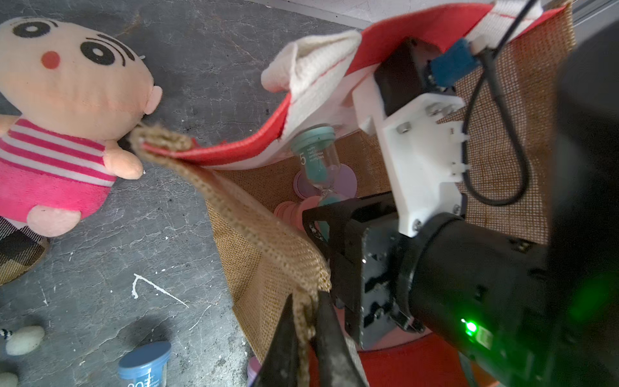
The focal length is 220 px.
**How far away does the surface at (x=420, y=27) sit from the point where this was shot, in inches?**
3.9 in

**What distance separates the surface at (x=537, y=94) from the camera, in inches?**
5.6 in

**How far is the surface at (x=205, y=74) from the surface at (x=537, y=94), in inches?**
13.6 in

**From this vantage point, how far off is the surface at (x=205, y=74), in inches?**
11.9 in

